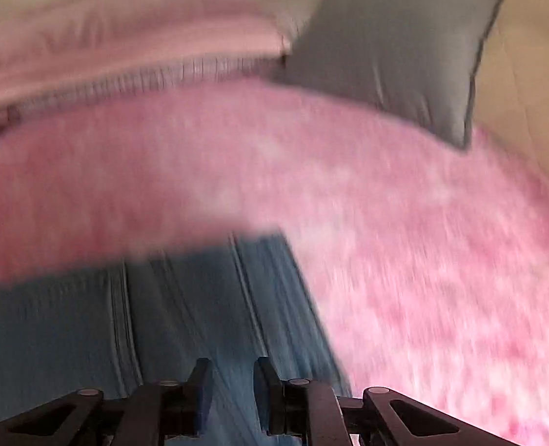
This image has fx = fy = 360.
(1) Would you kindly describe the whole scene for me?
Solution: A dark blue piece of denim-like clothing lies on a mottled pink, soft-looking surface. A grey cushion sits at the upper right, and a lighter pink padded item is at the upper left. Black gripper parts are visible along the bottom edge.
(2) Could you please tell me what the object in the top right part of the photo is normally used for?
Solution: Resting or leaning on comfortably
(3) depth of the grey cushion at (401, 53)
Write numbers in words.
Solution: sixty centimetres
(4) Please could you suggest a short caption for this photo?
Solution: A robot gripper hovers near dark blue fabric on a pink cover.
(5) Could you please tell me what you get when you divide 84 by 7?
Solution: Dividing 84 by 7 gives 12.
(6) Compare the jeans at (35, 356) with the point at (184, 49): which one is closer to the camera?
Solution: the jeans at (35, 356)
